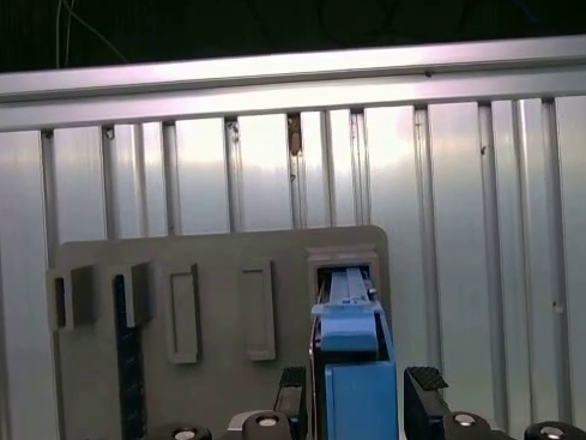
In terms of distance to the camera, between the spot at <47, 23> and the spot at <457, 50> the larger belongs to the spot at <47, 23>.
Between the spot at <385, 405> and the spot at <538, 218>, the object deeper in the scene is the spot at <538, 218>.
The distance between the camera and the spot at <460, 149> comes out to 29.0 centimetres.
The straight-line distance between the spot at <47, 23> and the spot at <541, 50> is 123.2 centimetres.
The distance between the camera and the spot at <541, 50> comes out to 28.0 centimetres.
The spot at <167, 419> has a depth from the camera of 30.4 centimetres.
